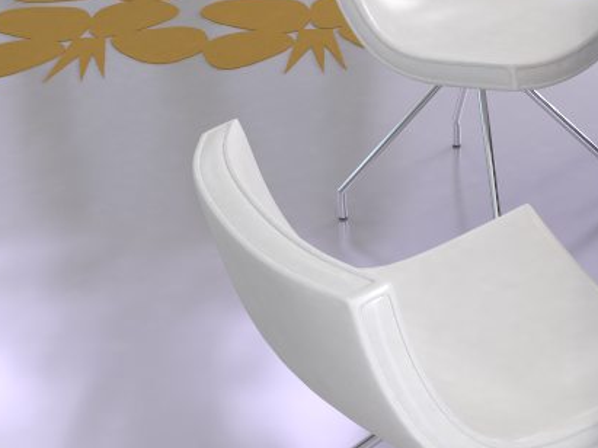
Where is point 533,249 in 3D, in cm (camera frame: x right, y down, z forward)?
(37, 4, 206)

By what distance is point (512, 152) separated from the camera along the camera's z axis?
135 inches

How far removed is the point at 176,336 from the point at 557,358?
3.78 ft

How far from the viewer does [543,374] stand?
5.98ft

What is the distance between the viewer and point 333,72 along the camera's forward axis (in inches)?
156

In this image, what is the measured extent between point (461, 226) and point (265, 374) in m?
0.72

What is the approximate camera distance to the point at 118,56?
166 inches

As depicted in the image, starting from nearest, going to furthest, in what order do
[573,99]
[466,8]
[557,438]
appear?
[557,438], [466,8], [573,99]

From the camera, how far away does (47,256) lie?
3152 mm

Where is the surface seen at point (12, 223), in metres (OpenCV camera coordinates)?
(-0.73, 0.00, 3.31)

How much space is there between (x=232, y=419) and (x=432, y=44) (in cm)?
95

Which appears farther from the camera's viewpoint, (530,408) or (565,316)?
(565,316)

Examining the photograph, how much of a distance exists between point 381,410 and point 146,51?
9.36 feet

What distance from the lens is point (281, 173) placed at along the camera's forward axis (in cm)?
343

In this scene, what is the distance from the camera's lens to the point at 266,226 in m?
1.57

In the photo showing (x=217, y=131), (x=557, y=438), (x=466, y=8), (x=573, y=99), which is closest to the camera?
(x=557, y=438)

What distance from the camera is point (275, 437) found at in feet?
8.12

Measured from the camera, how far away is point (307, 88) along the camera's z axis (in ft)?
12.7

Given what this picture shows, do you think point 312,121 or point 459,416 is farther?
point 312,121

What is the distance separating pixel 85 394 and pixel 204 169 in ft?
3.50

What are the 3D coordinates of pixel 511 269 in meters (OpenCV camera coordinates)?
(0.34, 0.07, 2.03)

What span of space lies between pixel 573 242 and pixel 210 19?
1845 millimetres

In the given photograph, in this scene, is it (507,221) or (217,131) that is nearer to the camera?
(217,131)
